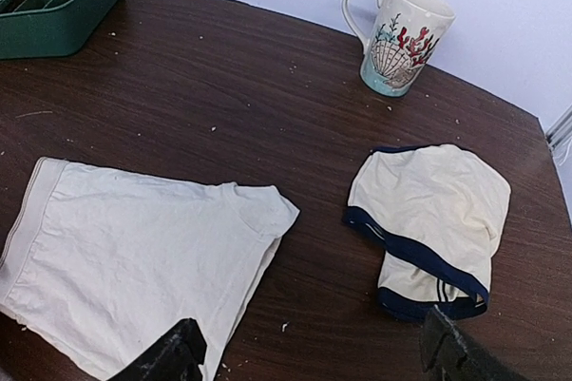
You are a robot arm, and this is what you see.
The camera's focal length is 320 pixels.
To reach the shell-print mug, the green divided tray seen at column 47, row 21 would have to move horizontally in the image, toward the right.
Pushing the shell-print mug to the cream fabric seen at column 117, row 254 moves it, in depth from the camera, closer
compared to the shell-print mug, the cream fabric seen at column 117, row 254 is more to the left in this shot.
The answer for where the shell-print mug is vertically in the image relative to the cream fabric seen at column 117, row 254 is up.
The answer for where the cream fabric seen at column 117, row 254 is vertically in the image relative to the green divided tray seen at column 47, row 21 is down.
